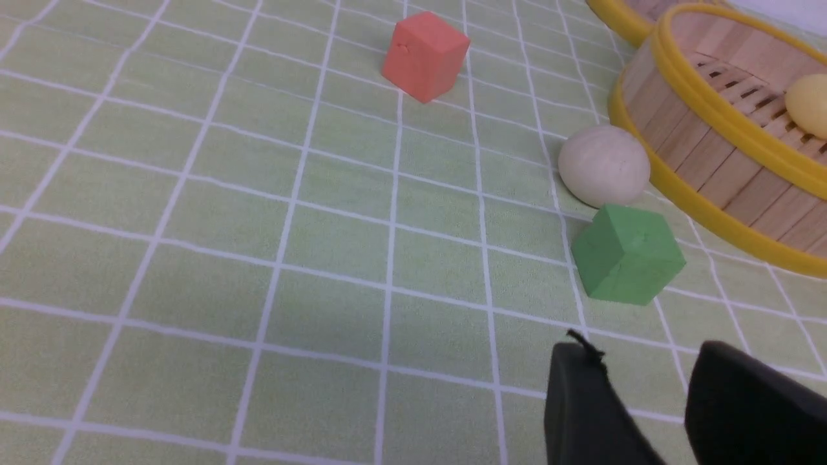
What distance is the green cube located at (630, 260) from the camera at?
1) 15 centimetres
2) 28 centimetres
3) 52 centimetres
2
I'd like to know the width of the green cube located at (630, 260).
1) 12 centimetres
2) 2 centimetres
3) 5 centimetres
3
